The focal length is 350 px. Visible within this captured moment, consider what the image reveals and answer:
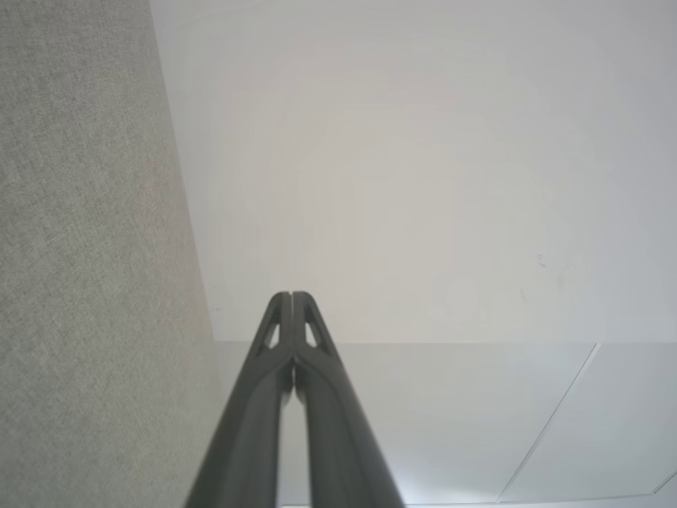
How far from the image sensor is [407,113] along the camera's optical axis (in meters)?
0.44

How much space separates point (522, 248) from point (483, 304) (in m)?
0.11

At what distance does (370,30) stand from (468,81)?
0.424 feet

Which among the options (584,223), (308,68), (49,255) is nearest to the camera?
(49,255)

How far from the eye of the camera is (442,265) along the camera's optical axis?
21.23 inches

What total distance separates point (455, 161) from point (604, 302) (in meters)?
0.39

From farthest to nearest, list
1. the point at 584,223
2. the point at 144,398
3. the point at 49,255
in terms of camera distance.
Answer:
1. the point at 584,223
2. the point at 144,398
3. the point at 49,255

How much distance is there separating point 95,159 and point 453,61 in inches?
15.59

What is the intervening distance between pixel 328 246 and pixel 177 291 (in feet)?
0.75

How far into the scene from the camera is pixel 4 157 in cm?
13.8

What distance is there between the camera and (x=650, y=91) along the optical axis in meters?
0.47

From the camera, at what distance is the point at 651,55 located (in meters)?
0.45

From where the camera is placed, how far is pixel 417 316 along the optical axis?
589 millimetres

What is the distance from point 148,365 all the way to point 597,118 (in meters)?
0.59

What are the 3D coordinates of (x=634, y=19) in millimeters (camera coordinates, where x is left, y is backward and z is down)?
(-346, -431, -275)

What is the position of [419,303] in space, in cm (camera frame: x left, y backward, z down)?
(-13.0, -57.5, 8.2)

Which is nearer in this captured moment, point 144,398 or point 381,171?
point 144,398

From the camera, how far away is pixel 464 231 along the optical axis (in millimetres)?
504

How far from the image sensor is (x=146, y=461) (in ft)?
0.86

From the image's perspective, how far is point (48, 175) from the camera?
166 millimetres

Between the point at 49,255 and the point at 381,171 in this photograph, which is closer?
the point at 49,255

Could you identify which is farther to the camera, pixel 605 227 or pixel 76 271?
pixel 605 227

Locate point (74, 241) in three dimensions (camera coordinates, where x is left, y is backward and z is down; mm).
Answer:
(155, -185, -8)
